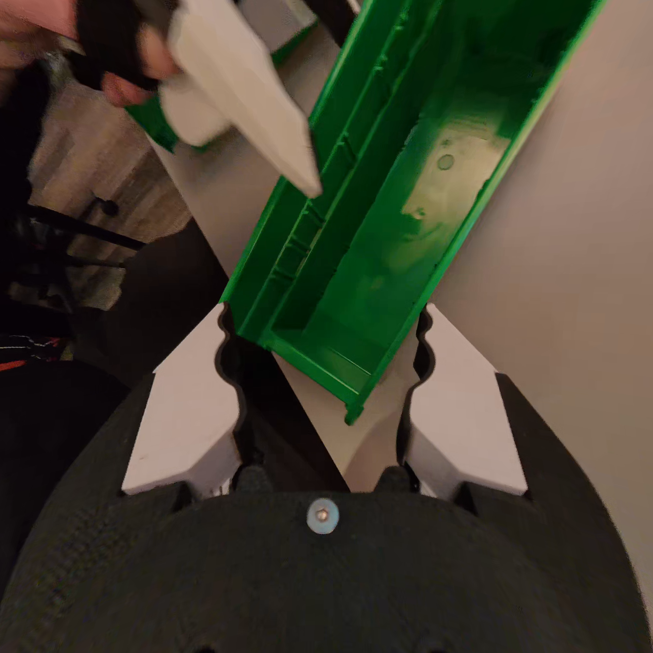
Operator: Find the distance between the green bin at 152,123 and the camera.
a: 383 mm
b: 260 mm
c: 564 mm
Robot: b
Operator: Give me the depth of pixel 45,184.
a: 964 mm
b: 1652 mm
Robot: b
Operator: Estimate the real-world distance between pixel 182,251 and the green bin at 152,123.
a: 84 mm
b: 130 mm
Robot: b
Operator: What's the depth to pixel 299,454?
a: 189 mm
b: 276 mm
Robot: b
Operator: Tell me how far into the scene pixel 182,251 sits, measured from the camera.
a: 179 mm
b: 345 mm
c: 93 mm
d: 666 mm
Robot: b
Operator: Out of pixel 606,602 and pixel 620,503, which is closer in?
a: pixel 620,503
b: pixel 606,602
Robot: b
